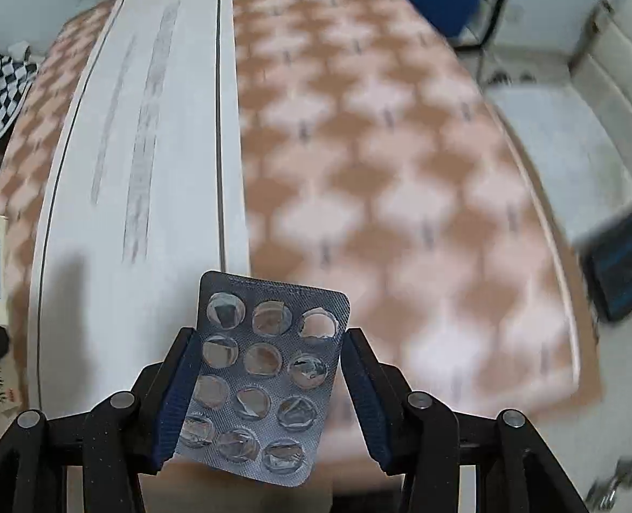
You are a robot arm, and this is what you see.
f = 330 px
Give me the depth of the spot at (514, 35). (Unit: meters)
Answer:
Approximately 1.133 meters
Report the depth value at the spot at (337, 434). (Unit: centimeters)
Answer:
Approximately 21.0 centimeters
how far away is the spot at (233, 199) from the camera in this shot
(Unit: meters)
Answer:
Approximately 0.278 meters
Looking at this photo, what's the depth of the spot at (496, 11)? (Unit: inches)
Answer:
Approximately 25.8 inches
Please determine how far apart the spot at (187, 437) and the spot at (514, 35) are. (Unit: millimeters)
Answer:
Approximately 1841 millimeters
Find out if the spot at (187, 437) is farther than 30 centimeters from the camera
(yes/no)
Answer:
No
